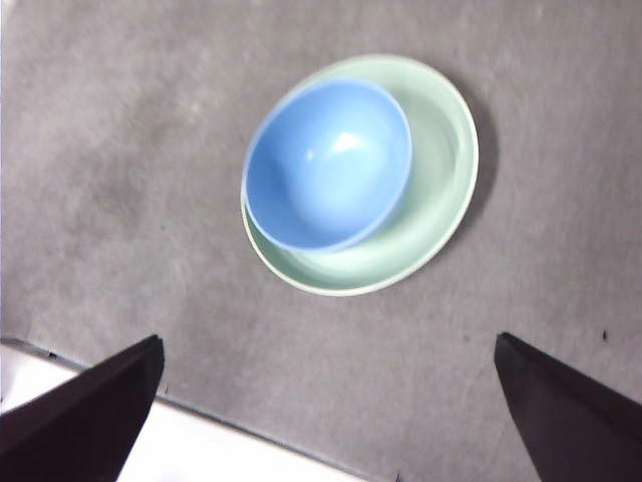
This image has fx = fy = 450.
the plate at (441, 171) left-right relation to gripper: right
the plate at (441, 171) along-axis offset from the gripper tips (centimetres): 23.9
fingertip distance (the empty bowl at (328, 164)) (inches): 11.4
